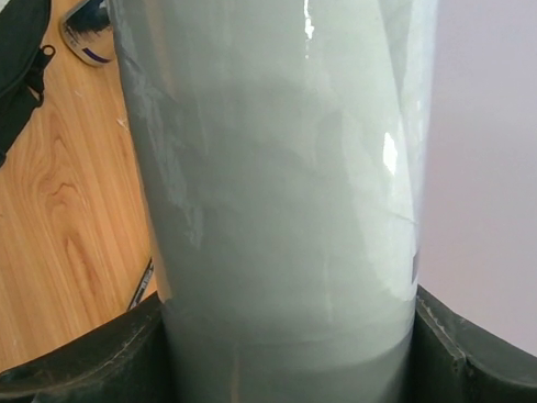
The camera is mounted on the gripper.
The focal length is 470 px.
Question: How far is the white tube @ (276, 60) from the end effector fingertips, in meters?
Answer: 0.094 m

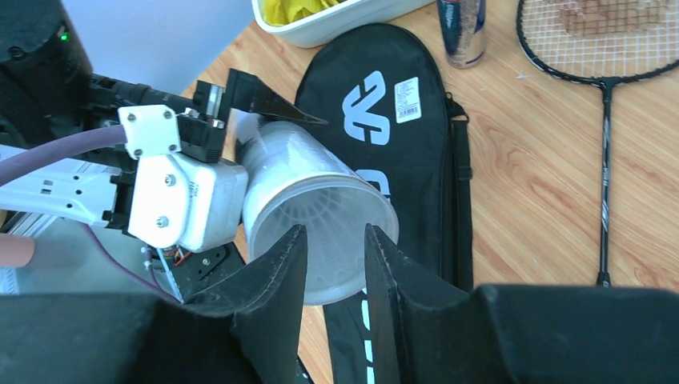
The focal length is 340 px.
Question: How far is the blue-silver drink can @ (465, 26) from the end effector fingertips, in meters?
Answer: 0.351 m

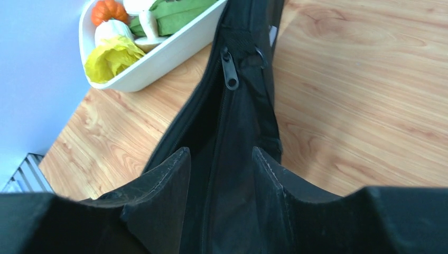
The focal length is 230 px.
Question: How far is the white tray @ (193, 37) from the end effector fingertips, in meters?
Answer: 0.302 m

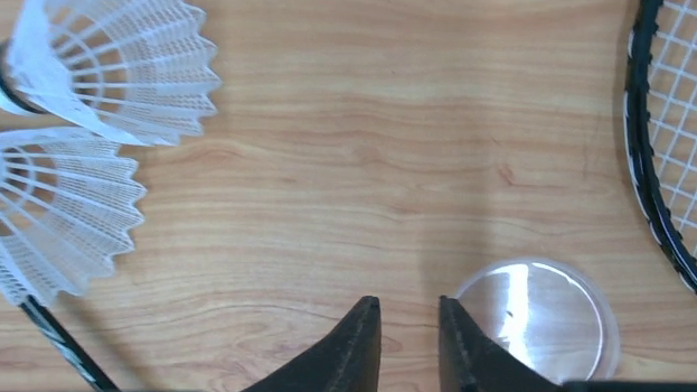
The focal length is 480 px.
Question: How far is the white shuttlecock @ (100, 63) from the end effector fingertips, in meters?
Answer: 0.152 m

